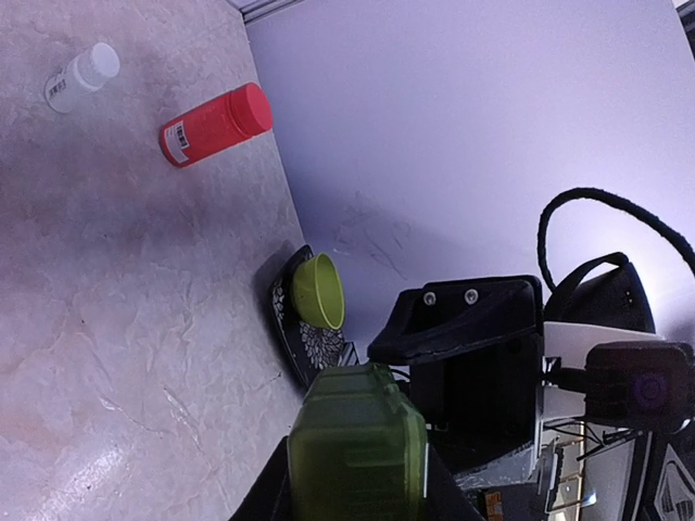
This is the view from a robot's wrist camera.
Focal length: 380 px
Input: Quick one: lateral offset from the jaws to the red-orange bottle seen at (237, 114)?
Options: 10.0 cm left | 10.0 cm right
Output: 10.0 cm left
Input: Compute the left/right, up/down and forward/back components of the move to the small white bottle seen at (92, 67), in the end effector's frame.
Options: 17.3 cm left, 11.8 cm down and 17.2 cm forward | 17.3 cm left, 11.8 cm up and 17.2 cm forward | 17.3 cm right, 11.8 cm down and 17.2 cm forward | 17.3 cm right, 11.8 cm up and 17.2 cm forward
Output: 17.3 cm left, 11.8 cm up and 17.2 cm forward
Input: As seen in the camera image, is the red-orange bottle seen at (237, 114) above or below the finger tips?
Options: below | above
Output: above
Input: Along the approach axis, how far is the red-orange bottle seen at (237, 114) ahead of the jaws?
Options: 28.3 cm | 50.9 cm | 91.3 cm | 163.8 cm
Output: 28.3 cm
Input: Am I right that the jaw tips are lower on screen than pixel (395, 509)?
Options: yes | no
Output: no
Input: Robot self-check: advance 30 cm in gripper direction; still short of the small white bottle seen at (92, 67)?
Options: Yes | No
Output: No
